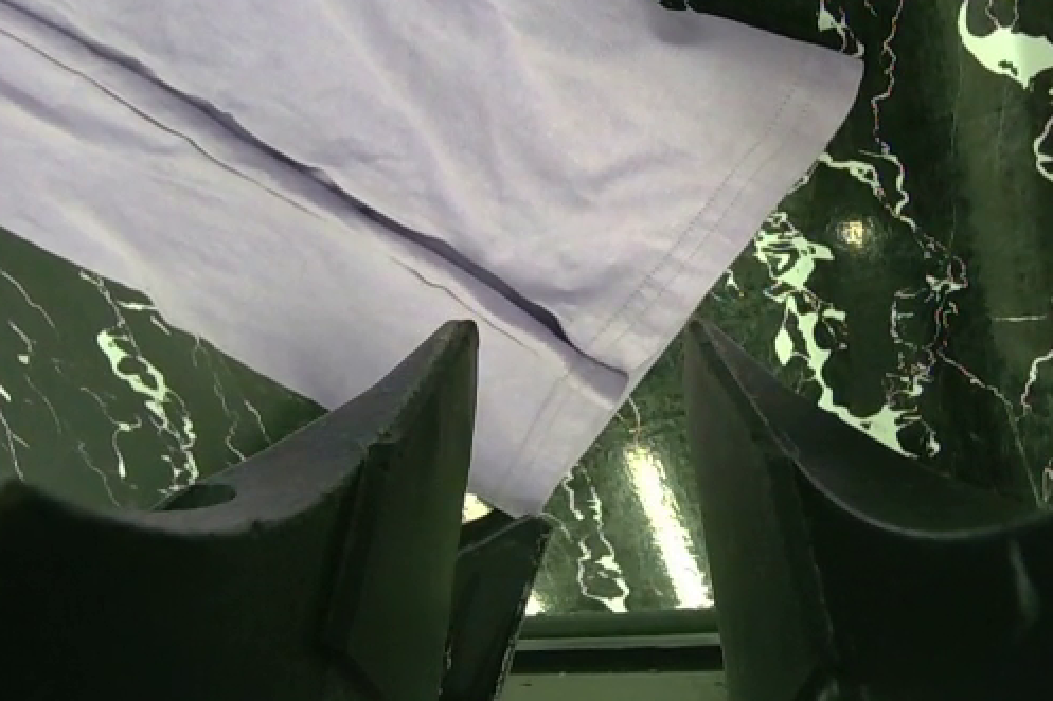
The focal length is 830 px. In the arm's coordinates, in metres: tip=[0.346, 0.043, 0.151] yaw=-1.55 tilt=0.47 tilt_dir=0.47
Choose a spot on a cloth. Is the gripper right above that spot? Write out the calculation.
Cloth: pixel (227, 51)
Spot straight below the gripper: (669, 117)
Gap right in the image: about -0.159 m
Gap up in the image: about 0.012 m
Image right, in the arm's axes = (cos(yaw), sin(yaw)) = (cos(-1.55), sin(-1.55)) = (0.021, -1.000)
Image up, in the arm's axes = (-sin(yaw), cos(yaw)) = (1.000, 0.021)
Move = gap right * image right + gap up * image up = -0.159 * (0.021, -1.000) + 0.012 * (1.000, 0.021) = (0.009, 0.159) m
New position = tip + move = (0.346, 0.043) + (0.009, 0.159) = (0.355, 0.202) m
Length of the move = sqrt(0.009^2 + 0.159^2) = 0.159 m
Lined up (within 0.02 m)? 0.159 >= 0.02, so no
